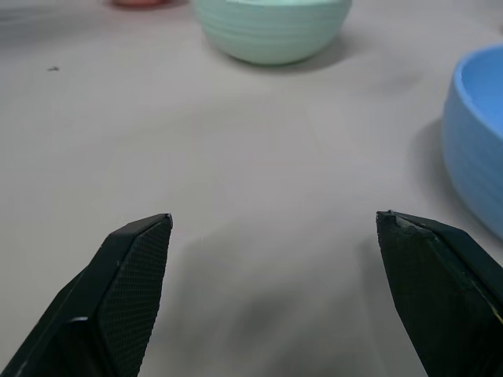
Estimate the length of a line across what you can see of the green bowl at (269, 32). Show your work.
Actual size ≈ 9.8 cm
Opposite edges: (203, 32), (338, 32)
Apparent size = 338 − 203 = 135 px
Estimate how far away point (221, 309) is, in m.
0.11
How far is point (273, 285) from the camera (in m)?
0.12
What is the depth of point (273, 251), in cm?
12.8
